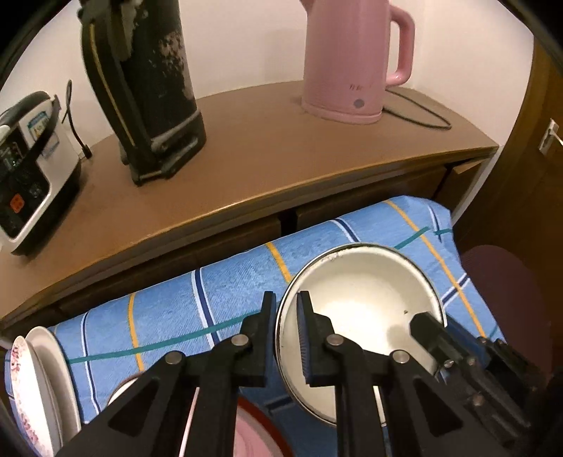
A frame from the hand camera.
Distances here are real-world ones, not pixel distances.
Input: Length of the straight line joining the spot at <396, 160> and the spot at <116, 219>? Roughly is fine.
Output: The distance of the spot at <396, 160> from the spot at <116, 219> is about 33 centimetres.
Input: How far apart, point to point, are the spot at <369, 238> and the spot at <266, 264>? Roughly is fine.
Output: A string stretched from the spot at <369, 238> to the spot at <266, 264> would measure 11 centimetres.
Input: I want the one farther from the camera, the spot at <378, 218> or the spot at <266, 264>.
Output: For the spot at <378, 218> versus the spot at <266, 264>, the deeper object is the spot at <378, 218>.
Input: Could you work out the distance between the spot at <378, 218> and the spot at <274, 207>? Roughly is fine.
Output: Measured in 3D, the distance from the spot at <378, 218> to the spot at <274, 207> is 12 centimetres.
